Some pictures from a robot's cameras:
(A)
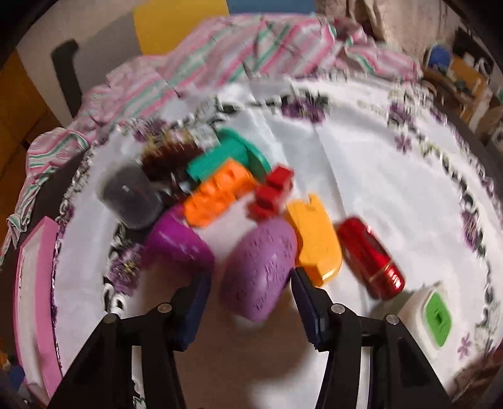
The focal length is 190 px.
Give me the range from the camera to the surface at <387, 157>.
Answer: The picture puts the surface at <387, 157> at a depth of 179 millimeters.
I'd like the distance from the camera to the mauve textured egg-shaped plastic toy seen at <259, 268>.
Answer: From the lens, the mauve textured egg-shaped plastic toy seen at <259, 268> is about 102 millimeters away.
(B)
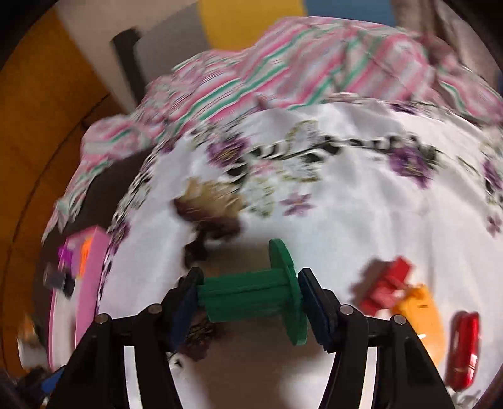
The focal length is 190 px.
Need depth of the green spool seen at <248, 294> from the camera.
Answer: Looking through the camera, the green spool seen at <248, 294> is about 101 millimeters away.
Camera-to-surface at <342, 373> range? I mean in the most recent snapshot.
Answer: Along the camera's viewing axis, the surface at <342, 373> is 41 millimeters out.
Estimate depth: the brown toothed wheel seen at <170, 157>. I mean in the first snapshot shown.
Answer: The brown toothed wheel seen at <170, 157> sits 141 millimeters from the camera.
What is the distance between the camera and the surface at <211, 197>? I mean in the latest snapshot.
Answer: The surface at <211, 197> has a depth from the camera of 203 millimeters.
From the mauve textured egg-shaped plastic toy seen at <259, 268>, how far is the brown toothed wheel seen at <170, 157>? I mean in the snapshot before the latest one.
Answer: A string stretched from the mauve textured egg-shaped plastic toy seen at <259, 268> to the brown toothed wheel seen at <170, 157> would measure 110 millimeters.
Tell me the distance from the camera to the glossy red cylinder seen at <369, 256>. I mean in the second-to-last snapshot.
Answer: Judging by eye, the glossy red cylinder seen at <369, 256> is 118 millimeters from the camera.
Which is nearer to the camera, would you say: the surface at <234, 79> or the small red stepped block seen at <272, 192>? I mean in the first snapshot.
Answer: Looking at the surface at <234, 79> and the small red stepped block seen at <272, 192>, what sits nearer the lens is the small red stepped block seen at <272, 192>.
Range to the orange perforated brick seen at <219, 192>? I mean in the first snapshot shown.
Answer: The scene depth at the orange perforated brick seen at <219, 192> is 142 millimeters.
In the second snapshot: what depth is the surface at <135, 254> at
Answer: The camera sees the surface at <135, 254> at a depth of 202 millimeters.
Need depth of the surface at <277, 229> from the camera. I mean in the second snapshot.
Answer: The depth of the surface at <277, 229> is 166 millimeters.
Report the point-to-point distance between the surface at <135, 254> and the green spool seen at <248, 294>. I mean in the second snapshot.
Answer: As the crow flies, the surface at <135, 254> to the green spool seen at <248, 294> is 170 millimeters.
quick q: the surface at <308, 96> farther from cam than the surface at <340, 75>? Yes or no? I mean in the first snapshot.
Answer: no
